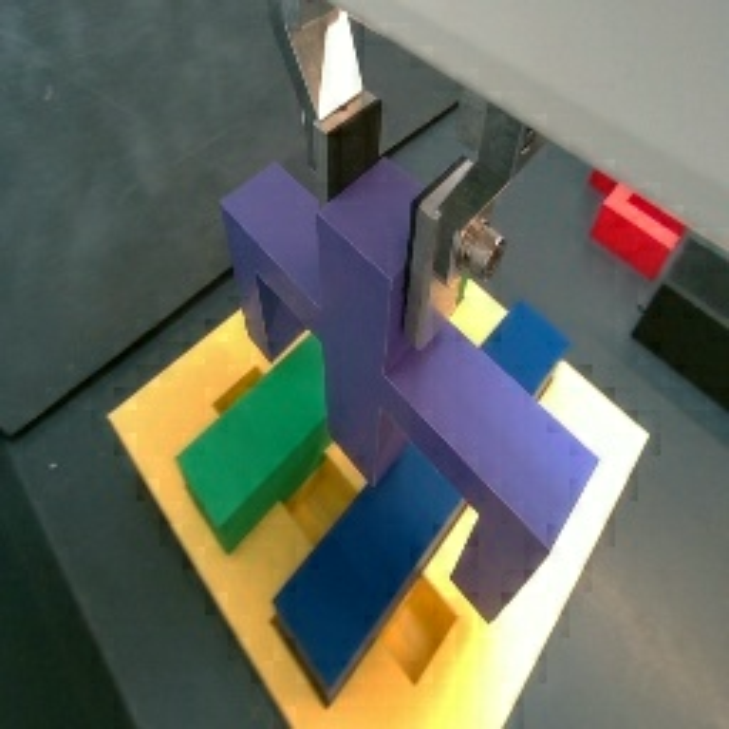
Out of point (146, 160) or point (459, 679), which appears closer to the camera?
point (459, 679)

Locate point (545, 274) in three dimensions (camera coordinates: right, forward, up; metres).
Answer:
(0.177, 0.414, 0.065)

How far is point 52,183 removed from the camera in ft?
1.006

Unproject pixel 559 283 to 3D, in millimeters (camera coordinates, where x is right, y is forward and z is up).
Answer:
(188, 410, 58)

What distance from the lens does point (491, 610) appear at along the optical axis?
172mm

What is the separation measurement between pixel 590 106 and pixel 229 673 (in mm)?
264

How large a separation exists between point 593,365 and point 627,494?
8.6 centimetres

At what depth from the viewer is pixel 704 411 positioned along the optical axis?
35.0 cm

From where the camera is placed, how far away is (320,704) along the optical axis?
0.643ft

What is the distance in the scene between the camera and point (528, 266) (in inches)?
16.44

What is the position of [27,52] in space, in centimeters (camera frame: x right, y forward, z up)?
(-22.0, 29.7, 15.8)

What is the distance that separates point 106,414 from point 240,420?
0.150m

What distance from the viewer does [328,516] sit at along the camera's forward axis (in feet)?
0.849

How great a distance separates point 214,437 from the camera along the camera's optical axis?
0.734 ft

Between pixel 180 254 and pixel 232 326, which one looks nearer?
pixel 232 326

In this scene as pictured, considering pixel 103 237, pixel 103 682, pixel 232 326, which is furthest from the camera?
pixel 103 237

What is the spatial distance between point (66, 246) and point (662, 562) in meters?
0.438

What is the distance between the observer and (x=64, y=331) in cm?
31.5

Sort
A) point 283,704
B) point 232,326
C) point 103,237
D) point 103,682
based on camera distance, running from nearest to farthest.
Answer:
point 283,704 → point 103,682 → point 232,326 → point 103,237

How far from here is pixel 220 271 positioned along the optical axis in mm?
377

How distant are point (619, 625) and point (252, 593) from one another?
0.729ft

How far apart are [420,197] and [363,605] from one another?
0.440 ft

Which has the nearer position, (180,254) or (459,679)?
(459,679)
